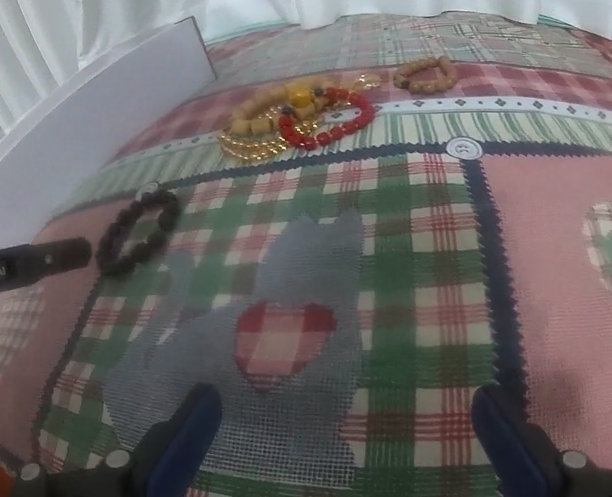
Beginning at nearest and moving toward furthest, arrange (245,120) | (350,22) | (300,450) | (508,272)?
(300,450) < (508,272) < (245,120) < (350,22)

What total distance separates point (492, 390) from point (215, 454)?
108 millimetres

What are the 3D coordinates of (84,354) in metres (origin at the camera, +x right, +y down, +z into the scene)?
(-0.138, 0.059, 0.174)

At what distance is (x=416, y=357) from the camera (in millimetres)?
128

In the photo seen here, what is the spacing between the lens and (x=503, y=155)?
7.39 inches

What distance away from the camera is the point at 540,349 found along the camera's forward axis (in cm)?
11.2

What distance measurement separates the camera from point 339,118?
26.1 cm

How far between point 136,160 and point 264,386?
28.2 cm

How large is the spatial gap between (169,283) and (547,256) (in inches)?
8.01

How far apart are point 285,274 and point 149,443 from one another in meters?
0.112

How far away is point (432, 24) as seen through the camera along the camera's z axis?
39.4 cm

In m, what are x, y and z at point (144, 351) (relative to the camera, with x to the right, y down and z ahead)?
(-0.087, 0.051, 0.164)

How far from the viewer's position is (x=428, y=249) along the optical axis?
15.9 cm

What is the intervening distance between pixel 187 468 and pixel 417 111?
0.259m

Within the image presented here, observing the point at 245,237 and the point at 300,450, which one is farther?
the point at 245,237

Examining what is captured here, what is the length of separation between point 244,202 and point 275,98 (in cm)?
13.2

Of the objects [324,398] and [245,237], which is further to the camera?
[245,237]

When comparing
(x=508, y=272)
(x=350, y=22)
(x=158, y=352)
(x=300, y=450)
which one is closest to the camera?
(x=300, y=450)

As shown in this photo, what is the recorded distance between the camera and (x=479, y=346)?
0.122m

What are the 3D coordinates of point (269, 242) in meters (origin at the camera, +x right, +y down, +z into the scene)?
(-0.020, -0.003, 0.190)

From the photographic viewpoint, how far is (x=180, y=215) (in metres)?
0.232

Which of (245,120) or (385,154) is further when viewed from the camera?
(245,120)

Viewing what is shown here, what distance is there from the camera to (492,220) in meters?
0.159
